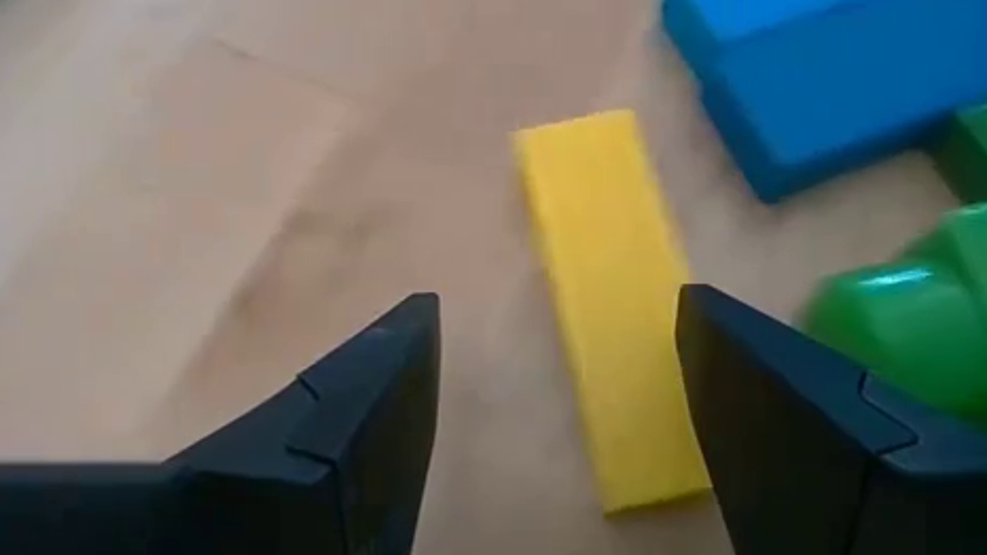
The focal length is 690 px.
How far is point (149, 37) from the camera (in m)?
0.173
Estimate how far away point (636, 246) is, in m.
0.129
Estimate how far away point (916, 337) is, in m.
0.102
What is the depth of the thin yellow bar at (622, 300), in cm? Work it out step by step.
Actual span: about 7.3 cm
Edge pixels: (577, 118), (673, 500)
Span in pixels = sqrt((673 - 577)^2 + (500 - 118)^2) = 394 px
Distance = focal length * actual span / span in pixels = 690 * 7.3 / 394 = 12.8 cm
